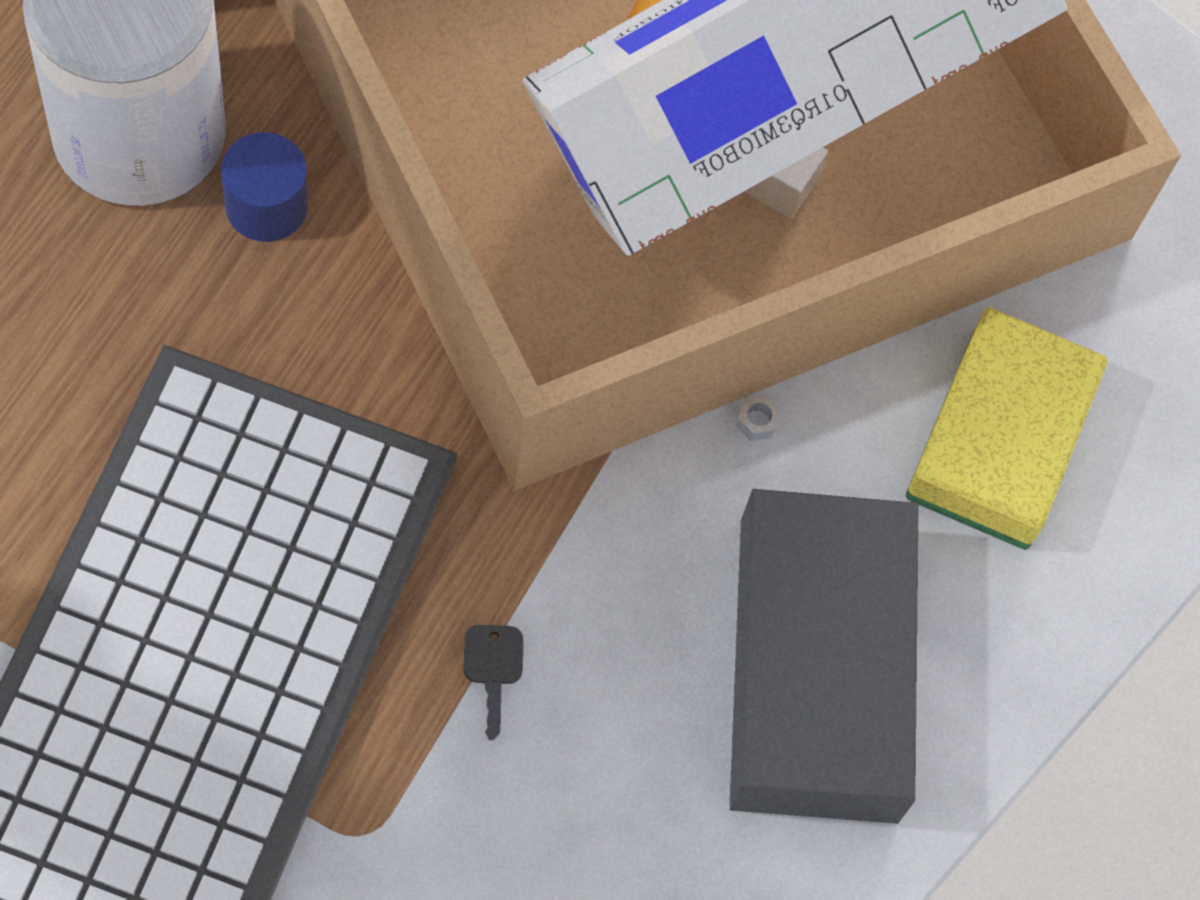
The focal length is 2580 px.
Give the 3D distance separating the surface at (434,321) and the surface at (149,786). (in cm)
approx. 23.2 centimetres
Can you tell how far the can at (130,93) is from the camera? (in cm)
approx. 101.5 centimetres
What's the distance from my viewpoint to the sponge at (1007,428)? (in cm)
approx. 106.7 centimetres
Estimate the distance between the camera and the cylinder at (265,186). (in cm)
approx. 107.7 centimetres
The nut at (766,409) — depth? (in cm)
approx. 108.6 centimetres
How far does the surface at (183,357) lie from the point of view of this shot? (in cm)
approx. 106.3 centimetres
How much distance separates the camera from the surface at (434,321)? (in cm)
approx. 108.8 centimetres
